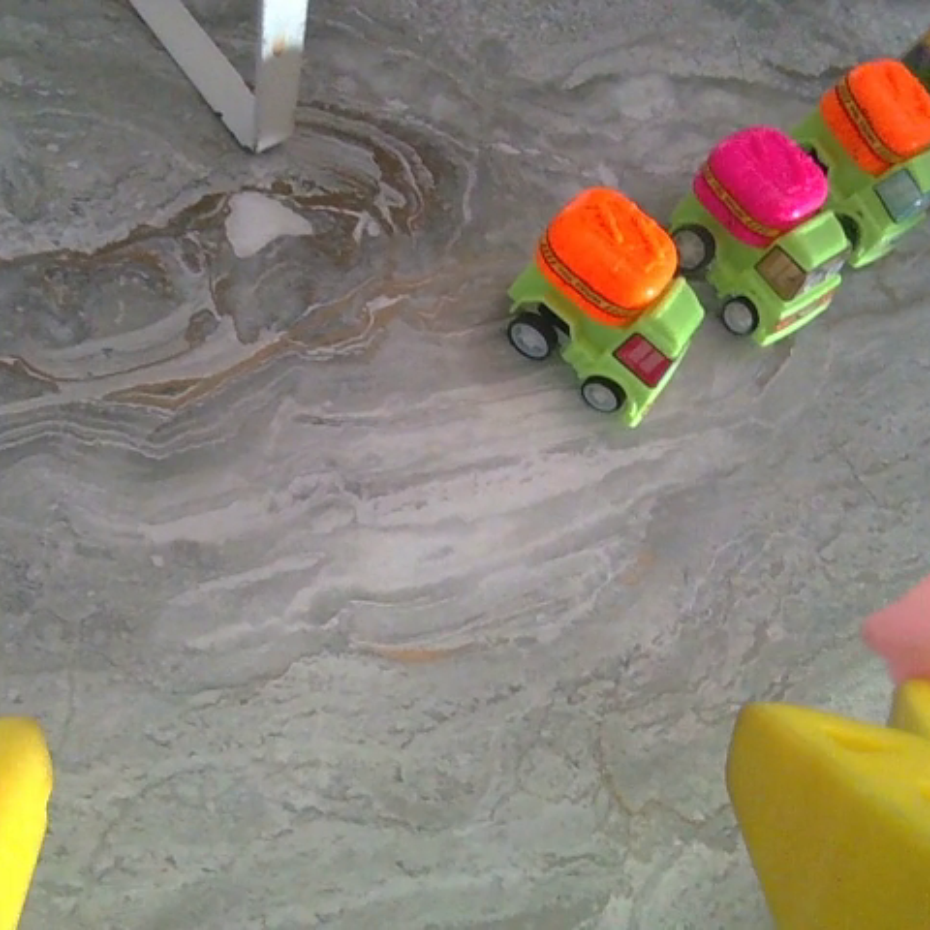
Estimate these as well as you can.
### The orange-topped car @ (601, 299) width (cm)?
~4.1 centimeters

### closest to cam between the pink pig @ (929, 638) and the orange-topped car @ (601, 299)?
the pink pig

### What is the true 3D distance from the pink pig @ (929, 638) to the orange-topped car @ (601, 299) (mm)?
~91 millimeters

